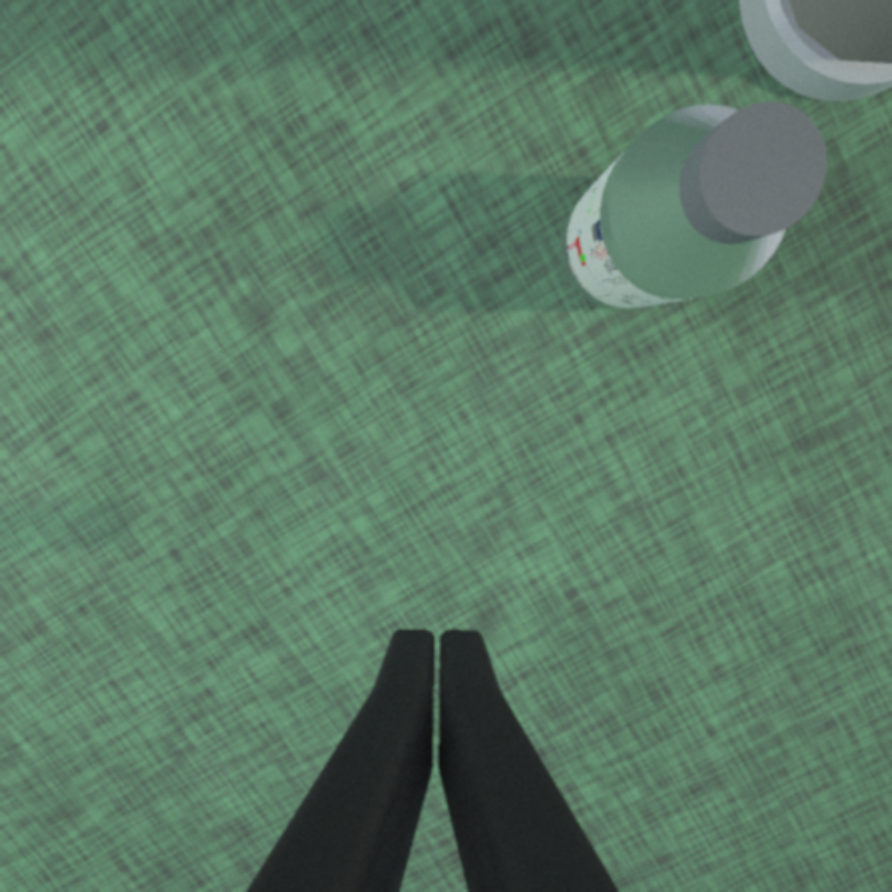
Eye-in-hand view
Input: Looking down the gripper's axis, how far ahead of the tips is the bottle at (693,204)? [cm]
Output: 3.4 cm.
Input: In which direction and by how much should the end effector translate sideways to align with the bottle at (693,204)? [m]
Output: 0.065 m right.
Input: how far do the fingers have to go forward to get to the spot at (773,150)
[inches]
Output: 1.1 in.
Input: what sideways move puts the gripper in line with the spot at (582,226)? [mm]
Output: 52 mm right.
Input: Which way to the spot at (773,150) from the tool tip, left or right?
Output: Right.
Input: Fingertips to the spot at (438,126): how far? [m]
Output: 0.219 m.
